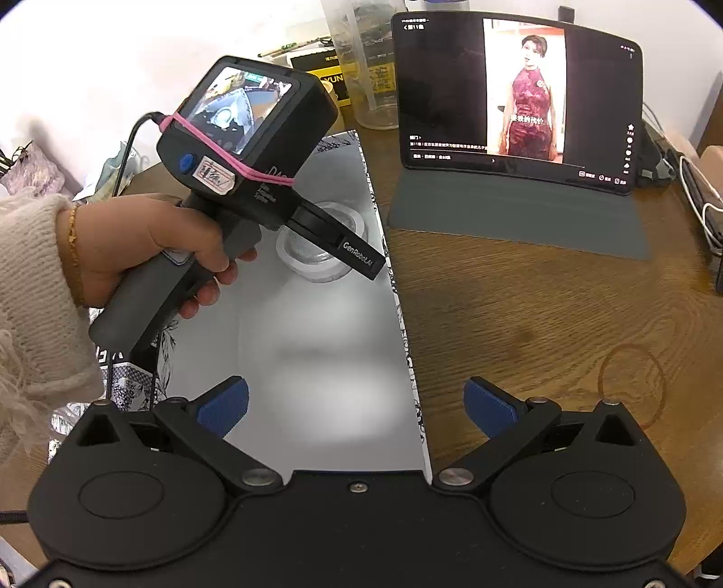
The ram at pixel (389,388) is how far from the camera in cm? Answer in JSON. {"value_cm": null}
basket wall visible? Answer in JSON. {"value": false}
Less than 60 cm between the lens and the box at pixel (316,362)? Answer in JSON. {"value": true}
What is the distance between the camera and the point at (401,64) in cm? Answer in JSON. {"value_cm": 30}
